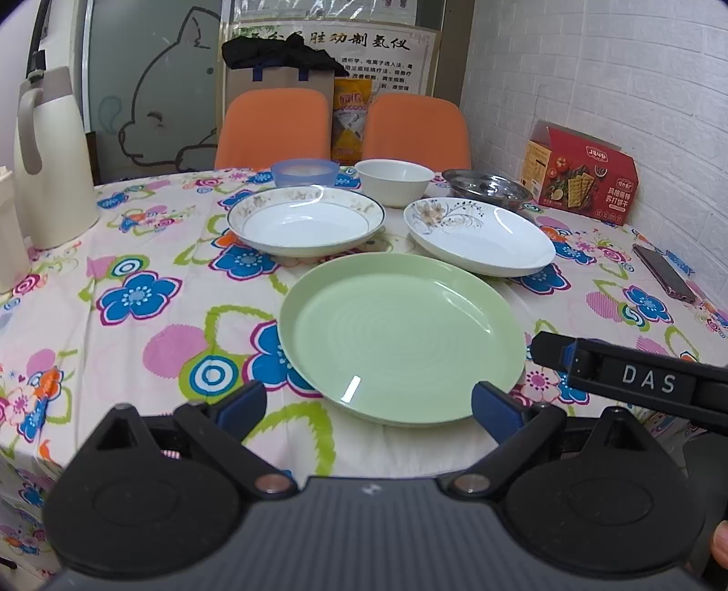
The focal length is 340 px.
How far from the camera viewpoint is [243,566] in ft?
0.119

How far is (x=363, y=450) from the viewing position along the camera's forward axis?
0.576 feet

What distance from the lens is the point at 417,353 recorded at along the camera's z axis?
0.241 meters

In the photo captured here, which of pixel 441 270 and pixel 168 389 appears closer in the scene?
pixel 168 389

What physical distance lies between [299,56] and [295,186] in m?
0.970

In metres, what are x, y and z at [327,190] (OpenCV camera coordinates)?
(-0.063, -0.146, 0.423)

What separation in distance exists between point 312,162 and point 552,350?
46.1 cm

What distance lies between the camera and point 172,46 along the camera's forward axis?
981 mm

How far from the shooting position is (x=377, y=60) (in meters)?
1.192

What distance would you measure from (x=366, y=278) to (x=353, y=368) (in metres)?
0.106

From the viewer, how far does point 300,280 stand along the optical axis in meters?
0.264

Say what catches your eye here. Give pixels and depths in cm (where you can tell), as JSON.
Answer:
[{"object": "steel dish", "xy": [487, 187]}, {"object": "table", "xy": [137, 364], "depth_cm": 19.7}, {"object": "white bowl", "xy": [394, 181], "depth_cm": 41.7}, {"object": "green plate", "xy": [401, 337], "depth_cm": 25.3}, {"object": "flower-painted plate", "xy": [482, 237], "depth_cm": 41.2}, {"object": "blue bowl", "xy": [304, 172]}]

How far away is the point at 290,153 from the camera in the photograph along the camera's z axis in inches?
36.40

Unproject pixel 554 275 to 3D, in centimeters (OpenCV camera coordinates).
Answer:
(21.0, -3.1, 35.9)

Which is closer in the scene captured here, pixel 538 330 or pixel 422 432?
pixel 422 432

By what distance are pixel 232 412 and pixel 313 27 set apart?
5.069ft

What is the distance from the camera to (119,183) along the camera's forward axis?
0.517 m
